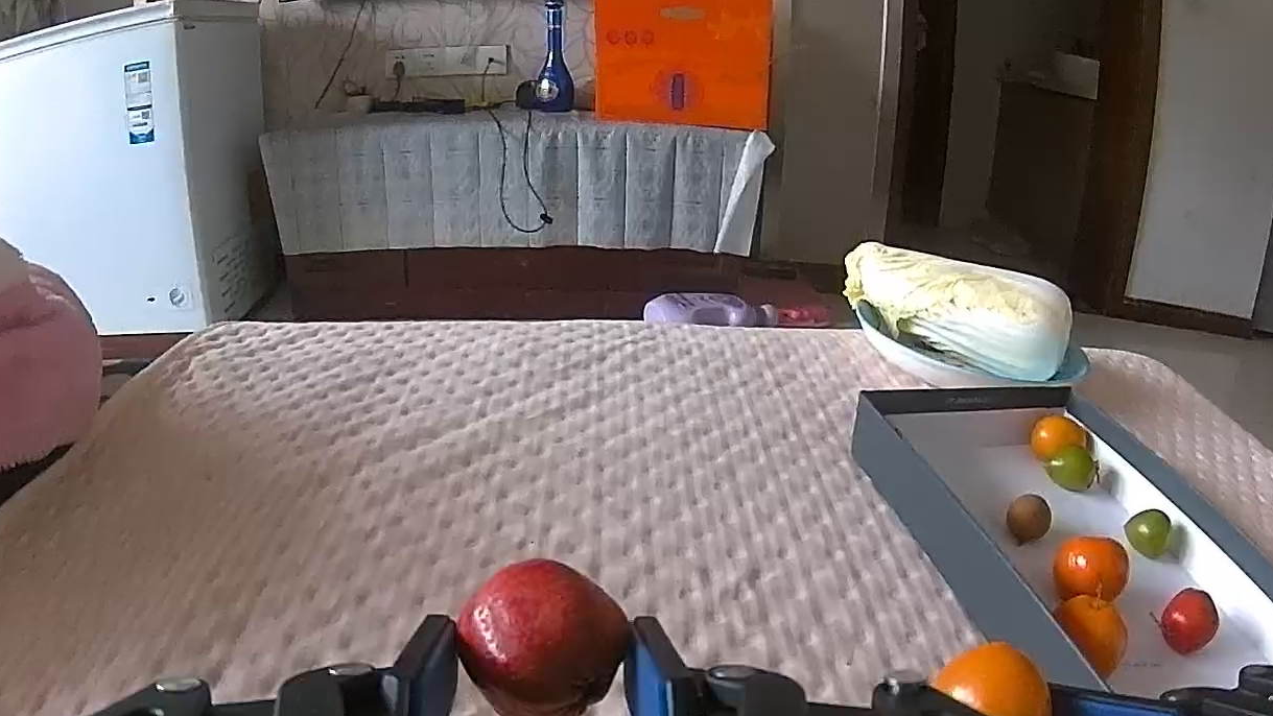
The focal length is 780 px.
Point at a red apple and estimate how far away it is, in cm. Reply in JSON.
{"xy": [542, 645], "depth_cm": 13.5}
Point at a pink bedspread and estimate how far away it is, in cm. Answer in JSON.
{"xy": [524, 468], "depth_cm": 43.9}
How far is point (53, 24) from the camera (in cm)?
185.1
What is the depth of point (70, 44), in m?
1.379
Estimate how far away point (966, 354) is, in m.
0.543
